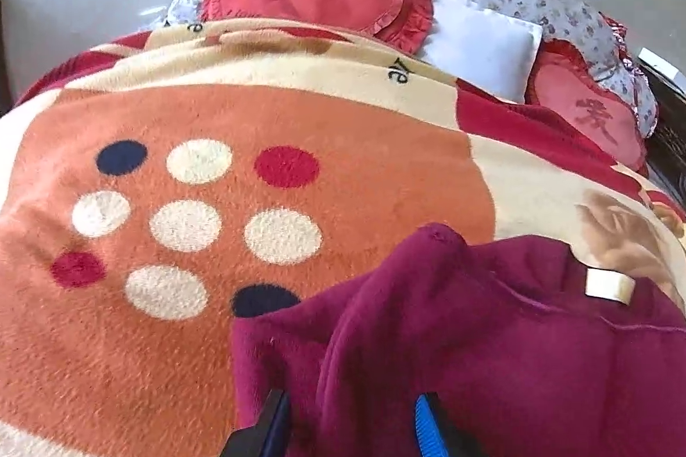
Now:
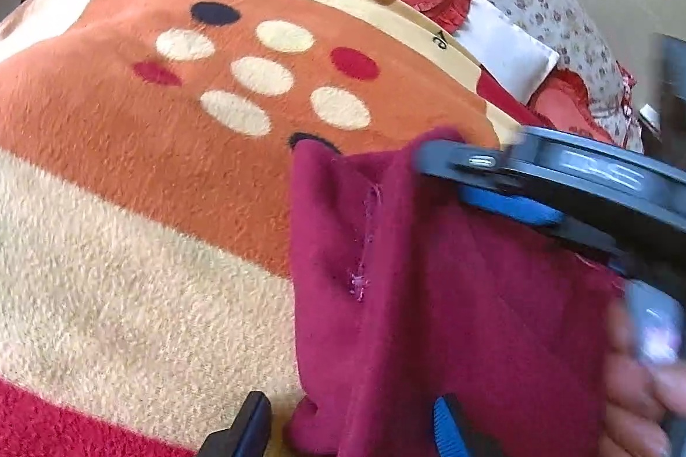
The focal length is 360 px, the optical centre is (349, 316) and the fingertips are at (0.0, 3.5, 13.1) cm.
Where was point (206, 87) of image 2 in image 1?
[128, 268]
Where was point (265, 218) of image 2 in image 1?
[220, 426]
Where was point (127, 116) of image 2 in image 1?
[58, 345]
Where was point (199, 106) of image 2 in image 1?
[124, 301]
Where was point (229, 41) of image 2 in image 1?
[142, 191]
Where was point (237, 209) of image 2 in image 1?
[188, 425]
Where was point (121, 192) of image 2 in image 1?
[79, 437]
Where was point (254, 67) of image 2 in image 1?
[175, 218]
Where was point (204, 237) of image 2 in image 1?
out of view
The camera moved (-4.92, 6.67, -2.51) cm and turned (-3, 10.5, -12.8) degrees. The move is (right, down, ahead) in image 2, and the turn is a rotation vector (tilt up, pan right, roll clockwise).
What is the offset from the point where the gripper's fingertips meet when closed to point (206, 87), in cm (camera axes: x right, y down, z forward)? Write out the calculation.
In image 1: (128, 268)
Lens distortion: large, but it mostly cancels out here
Without the rotation = (128, 268) rotated by (3, -10.5, 12.8) degrees = (43, 177)
Disparity in x = 43 - 206 = -163 px
Pixels from centre = 43 - 349 = -306 px
Depth = (focal length * move right - pixels from centre * move ahead) / disparity = (360 * (-4.92) - (-306) * (-2.51)) / (-163) = (-1771.2 - 768.06) / (-163) = -2539.26 / (-163) = 15.6 cm
Right of the camera: about -7.9 cm
Down from the camera: about -12.5 cm
Offset = (right, down, depth) - fingertips = (-7.9, -12.5, 15.6) - (0.0, 3.5, 13.1) = (-7.9, -16.0, 2.5) cm
Would the fingertips close on that exact spot? no
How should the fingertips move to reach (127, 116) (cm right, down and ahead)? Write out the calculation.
In image 1: (58, 345)
Lens distortion: too large to triangulate
Estimated depth: about 12.3 cm
Right of the camera: about -10.3 cm
Down from the camera: about -9.2 cm
Offset = (right, down, depth) - fingertips = (-10.3, -9.2, 12.3) - (0.0, 3.5, 13.1) = (-10.3, -12.7, -0.8) cm
Would the fingertips close on that exact spot? no
